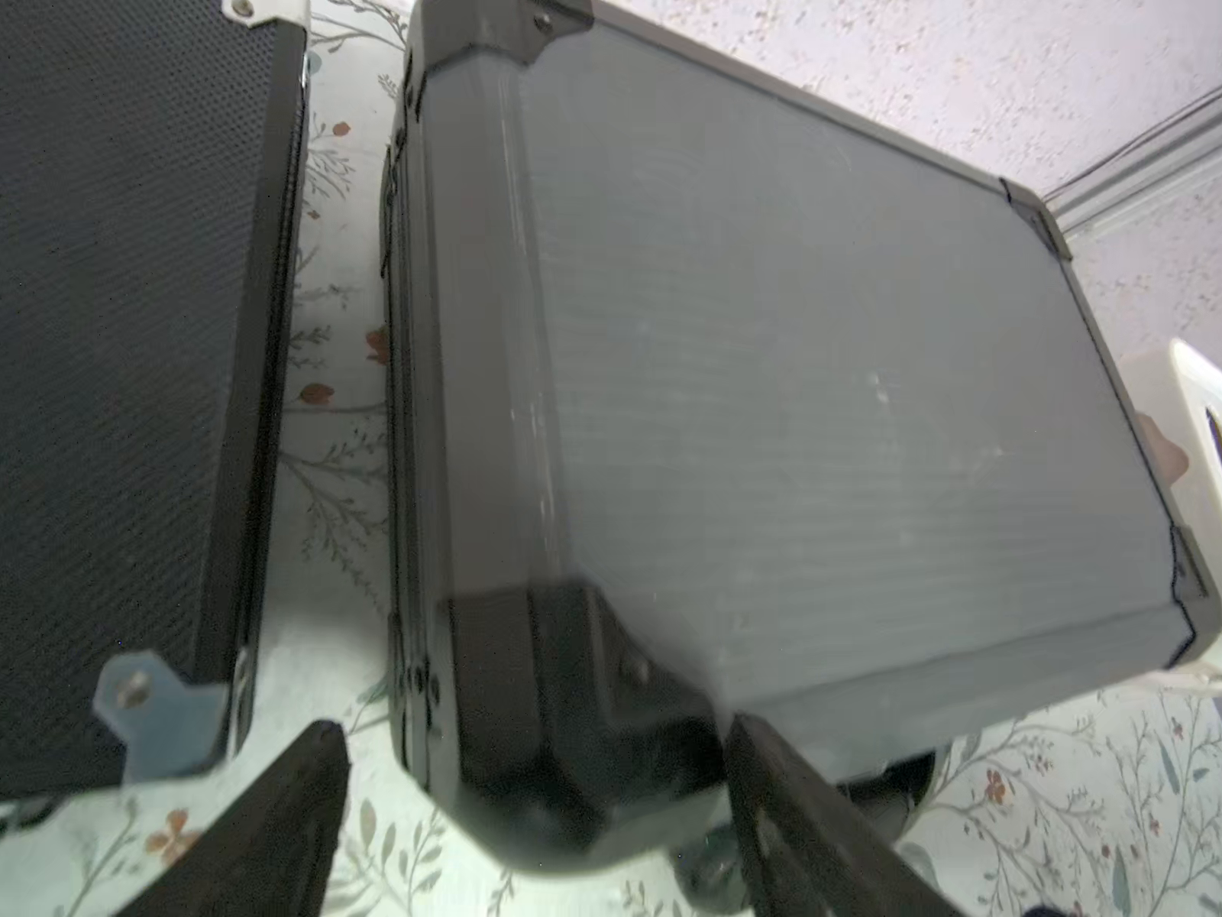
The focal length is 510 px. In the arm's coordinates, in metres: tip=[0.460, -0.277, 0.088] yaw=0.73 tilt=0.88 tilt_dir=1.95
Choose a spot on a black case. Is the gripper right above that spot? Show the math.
Black case: at (75, 144)
Where the gripper would land: (547, 744)
Error right in the image ≈ -0.106 m
Error up in the image ≈ 0.117 m
Image right, in the arm's axes = (cos(yaw), sin(yaw)) = (cos(0.73), sin(0.73)) = (0.745, 0.667)
Image up, in the arm's axes = (-sin(yaw), cos(yaw)) = (-0.667, 0.745)
Move = error right · image right + error up · image up = -0.106 · (0.745, 0.667) + 0.117 · (-0.667, 0.745) = (-0.157, 0.016) m
Goal = tip + move = (0.460, -0.277) + (-0.157, 0.016) = (0.303, -0.261) m
Length of the move = √((-0.157)² + 0.016²) = 0.158 m
Lined up (within 0.02 m)? 0.158 ≥ 0.02, so no
